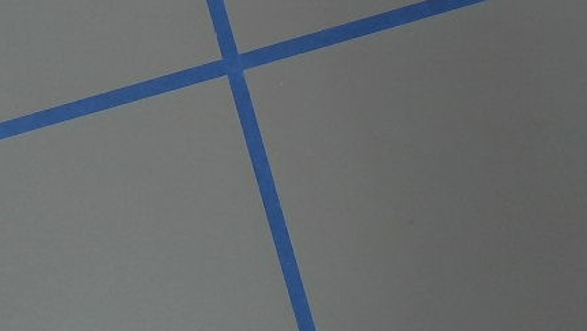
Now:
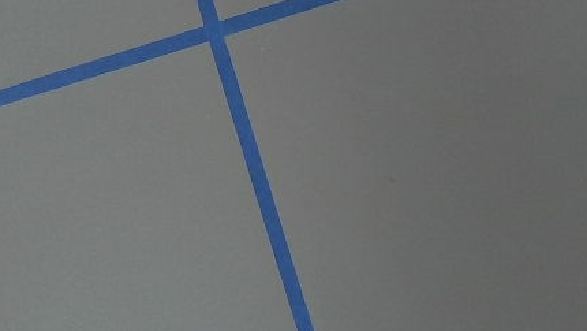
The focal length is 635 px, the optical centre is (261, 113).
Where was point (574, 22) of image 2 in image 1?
out of view
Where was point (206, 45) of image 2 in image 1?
[225, 79]
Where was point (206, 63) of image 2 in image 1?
[224, 96]
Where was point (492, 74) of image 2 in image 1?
[518, 115]
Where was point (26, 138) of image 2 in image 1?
[37, 170]
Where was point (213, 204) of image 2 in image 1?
[228, 242]
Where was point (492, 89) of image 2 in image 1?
[518, 131]
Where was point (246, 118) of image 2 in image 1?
[264, 154]
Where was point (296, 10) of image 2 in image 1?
[319, 44]
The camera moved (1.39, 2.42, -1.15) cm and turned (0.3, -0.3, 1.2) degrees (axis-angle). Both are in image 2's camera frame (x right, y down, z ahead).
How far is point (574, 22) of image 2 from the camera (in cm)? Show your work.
Match in image 1: out of view, so can't triangulate
Depth ≈ 38.6 cm
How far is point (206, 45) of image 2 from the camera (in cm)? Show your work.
Match in image 1: (225, 79)
Lens distortion: small
With the camera's turn undone = (225, 79) rotated by (-0.3, 0.3, -1.2) degrees = (228, 83)
Shift in y = 83 - 45 = 38 px
Pixels from centre = 83 - 113 = -30 px
Depth = (focal length × move down - pixels from centre × move ahead) / shift = (635 × 2.42 - (-30) × (-1.15)) / 38 = (1536.7 - 34.5) / 38 = 1502.2 / 38 = 39.5 cm
